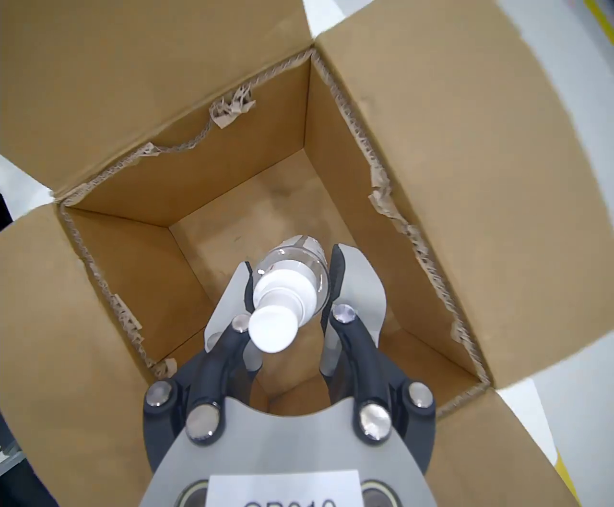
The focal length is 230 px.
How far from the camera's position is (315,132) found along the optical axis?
23.9 centimetres

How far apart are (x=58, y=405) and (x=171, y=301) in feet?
0.378

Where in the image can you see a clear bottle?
(293, 283)

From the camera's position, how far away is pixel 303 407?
0.928 feet

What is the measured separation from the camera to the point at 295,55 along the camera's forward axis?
163mm

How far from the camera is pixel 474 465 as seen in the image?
0.517 ft

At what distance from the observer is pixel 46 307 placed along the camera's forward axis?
0.547 ft

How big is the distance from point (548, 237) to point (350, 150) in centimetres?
15.6

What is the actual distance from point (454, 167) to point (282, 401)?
0.331m

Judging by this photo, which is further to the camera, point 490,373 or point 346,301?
point 490,373

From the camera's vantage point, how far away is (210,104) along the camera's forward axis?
6.55 inches

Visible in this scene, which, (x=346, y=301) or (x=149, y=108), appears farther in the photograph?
(x=149, y=108)

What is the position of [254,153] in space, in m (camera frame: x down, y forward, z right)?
(-0.113, 0.258, -0.054)

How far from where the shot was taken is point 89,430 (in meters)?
0.166

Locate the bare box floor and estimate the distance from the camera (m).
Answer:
(269, 211), 0.321 m

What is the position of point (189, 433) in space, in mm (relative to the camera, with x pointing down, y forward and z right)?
(42, 54, -27)

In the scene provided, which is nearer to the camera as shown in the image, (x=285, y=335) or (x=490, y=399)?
(x=285, y=335)

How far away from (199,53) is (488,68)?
197mm

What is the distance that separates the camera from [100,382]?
0.168m
